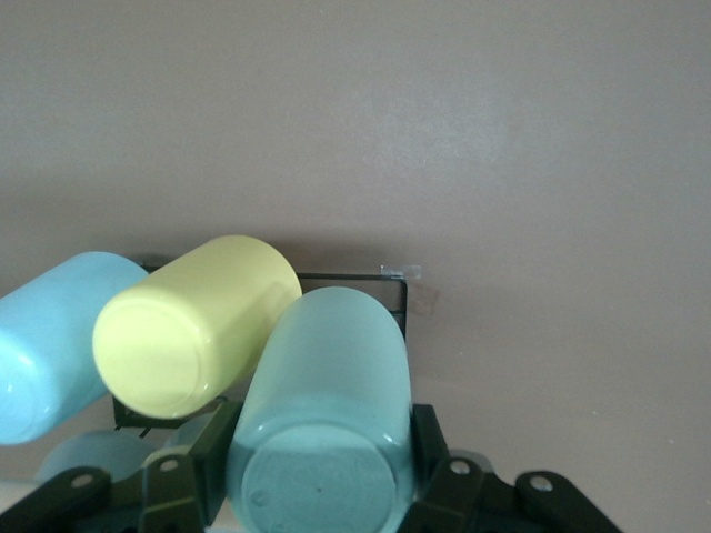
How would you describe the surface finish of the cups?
Smooth and slightly glossy
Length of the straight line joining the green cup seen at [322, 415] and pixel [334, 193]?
22.0 centimeters.
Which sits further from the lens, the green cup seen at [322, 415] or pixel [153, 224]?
Pixel [153, 224].
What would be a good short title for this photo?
Pastel cups on a rack
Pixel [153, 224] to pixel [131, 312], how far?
17.9 centimeters.
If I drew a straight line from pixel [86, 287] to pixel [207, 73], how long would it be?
17.9 centimeters.
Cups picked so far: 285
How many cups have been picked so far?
285 cups have been picked so far.
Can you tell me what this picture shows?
Blue, yellow and teal plastic-looking cups lie tilted on a dark wire rack against a plain greyish wall, with black gripper fingers reaching in from below.
